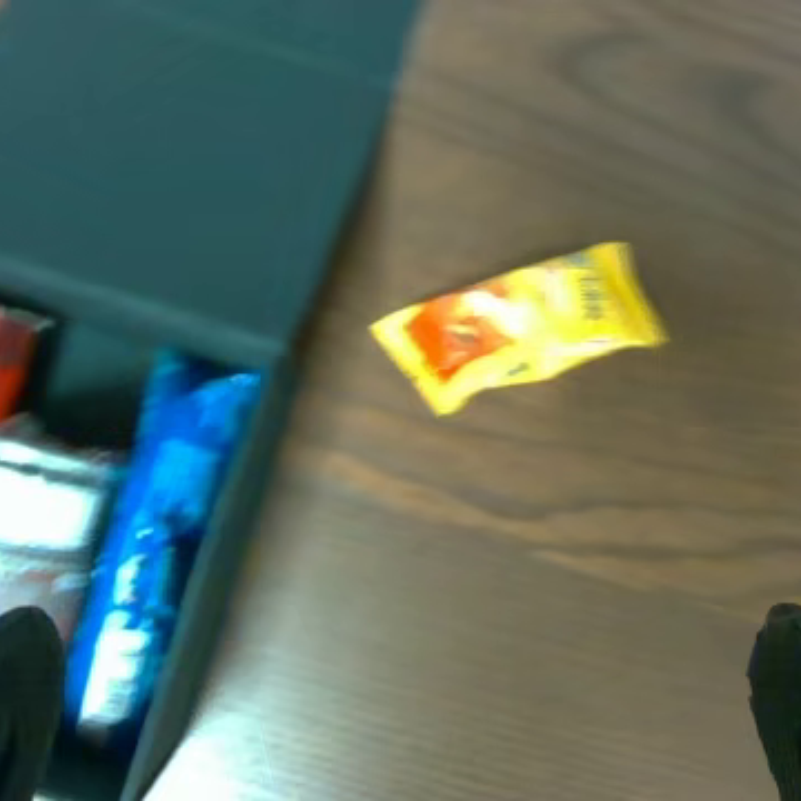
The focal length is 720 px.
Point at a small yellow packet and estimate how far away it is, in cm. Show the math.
Position in the image: (499, 334)
Edges: (400, 368), (641, 289)
Apparent span = √((641 - 400)² + (368 - 289)²) = 254 px
True span ≈ 12.3 cm
Distance from the camera = focal length · true span / apparent span = 720 · 12.3 / 254 = 34.9 cm
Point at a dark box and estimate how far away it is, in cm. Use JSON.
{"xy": [107, 176], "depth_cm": 31.4}
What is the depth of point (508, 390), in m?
0.366
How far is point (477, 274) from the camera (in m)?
0.373
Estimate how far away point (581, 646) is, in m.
0.353
